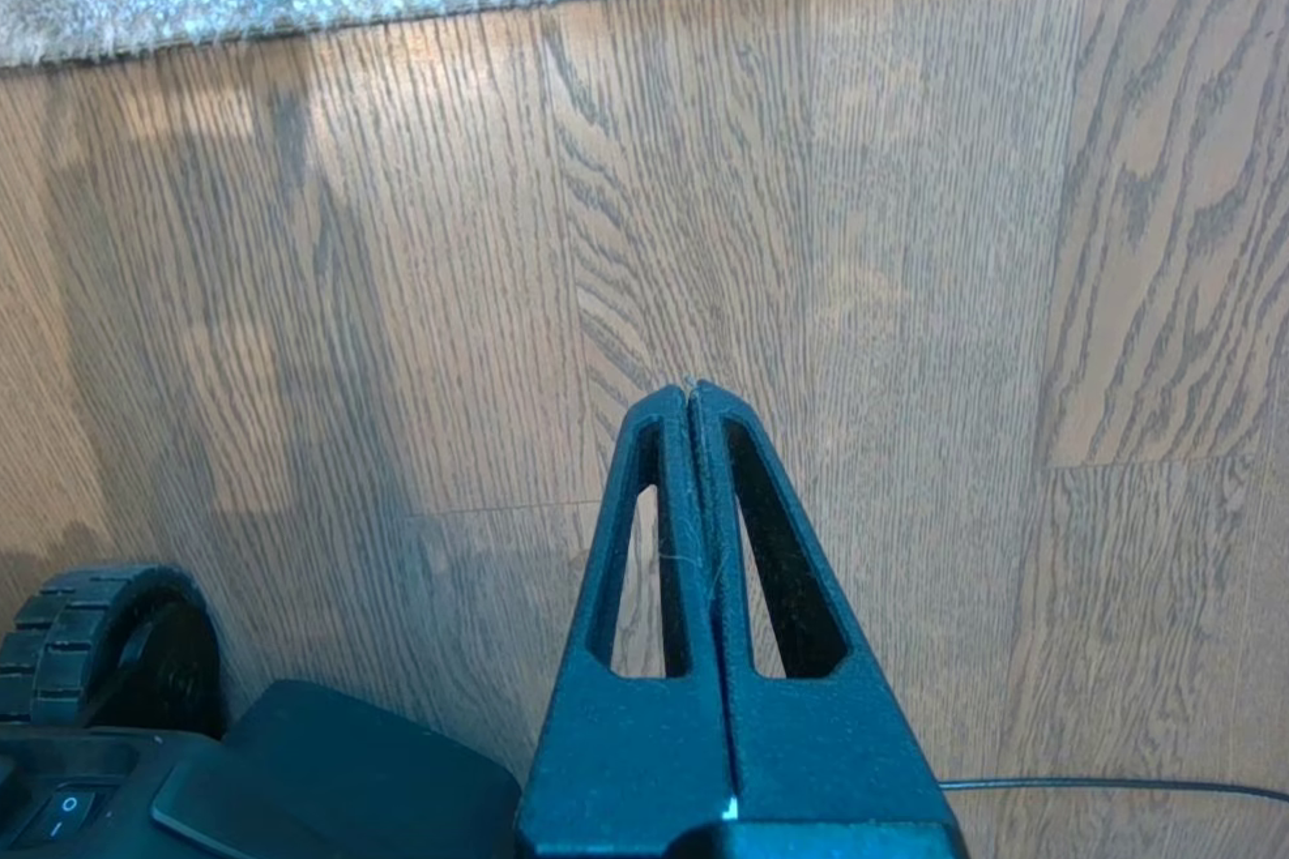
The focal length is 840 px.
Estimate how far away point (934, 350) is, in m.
0.452
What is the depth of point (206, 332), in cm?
47.1
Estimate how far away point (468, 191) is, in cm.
43.2
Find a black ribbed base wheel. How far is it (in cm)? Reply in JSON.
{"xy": [110, 646], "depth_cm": 45.1}
